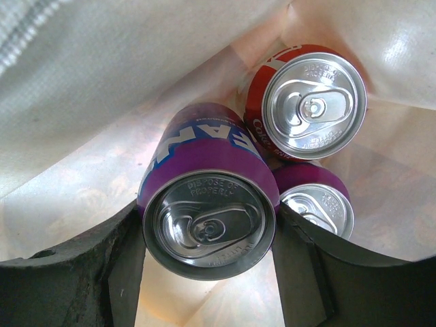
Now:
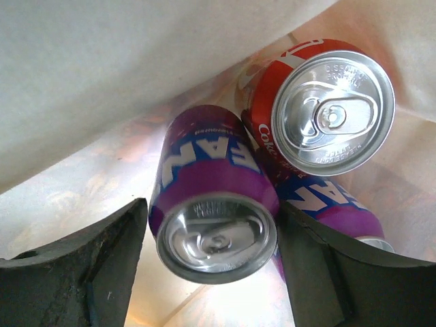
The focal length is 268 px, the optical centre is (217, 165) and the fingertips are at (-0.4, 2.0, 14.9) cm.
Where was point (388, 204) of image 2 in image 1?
[382, 185]
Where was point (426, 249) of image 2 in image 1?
[415, 219]
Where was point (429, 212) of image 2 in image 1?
[417, 186]
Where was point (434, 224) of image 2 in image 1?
[421, 196]
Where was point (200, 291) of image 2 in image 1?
[218, 288]
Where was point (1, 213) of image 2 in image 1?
[37, 200]
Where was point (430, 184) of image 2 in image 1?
[417, 161]
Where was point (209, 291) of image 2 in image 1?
[226, 288]
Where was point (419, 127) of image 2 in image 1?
[406, 114]
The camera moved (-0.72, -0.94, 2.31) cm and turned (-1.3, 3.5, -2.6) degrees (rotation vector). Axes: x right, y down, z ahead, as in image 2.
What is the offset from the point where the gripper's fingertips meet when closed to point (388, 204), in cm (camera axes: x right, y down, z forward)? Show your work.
Same point in image 1: (382, 185)
Lens distortion: small
Corrected for the turn = (382, 185) rotated by (1.3, -3.5, 2.6) degrees = (359, 185)
Shift in x = 359 - 388 = -29 px
Pixels from centre = 359 - 217 = 142 px
Depth = (focal length · move right - pixels from centre · move ahead) / shift = (268 · (-0.72) - 142 · 2.31) / (-29) = (-192.96 - 328.02) / (-29) = -520.98 / (-29) = 18.0 cm
Right of the camera = (x - centre x) · depth / focal length = (388 - 217) · 18.0 / 268 = 11.5 cm
Down from the camera = (y - centre y) · depth / focal length = (204 - 165) · 18.0 / 268 = 2.6 cm
Offset = (right, down, depth) - fingertips = (11.5, 2.6, 18.0) - (-0.4, 2.0, 14.9) = (11.9, 0.6, 3.1) cm
Between the fingers? no
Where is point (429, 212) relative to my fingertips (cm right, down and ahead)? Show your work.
Same point in image 1: (417, 186)
Lens distortion: small
Corrected for the turn = (417, 186) rotated by (1.3, -3.5, 2.6) degrees = (391, 187)
Shift in x = 391 - 429 = -38 px
Pixels from centre = 391 - 217 = 174 px
Depth = (focal length · move right - pixels from centre · move ahead) / shift = (268 · (-0.72) - 174 · 2.31) / (-38) = (-192.96 - 401.94) / (-38) = -594.9 / (-38) = 15.7 cm
Right of the camera ≈ 12.6 cm
Down from the camera ≈ 2.8 cm
Offset = (right, down, depth) - fingertips = (12.6, 2.8, 15.7) - (-0.4, 2.0, 14.9) = (13.0, 0.8, 0.8) cm
Between the fingers? no
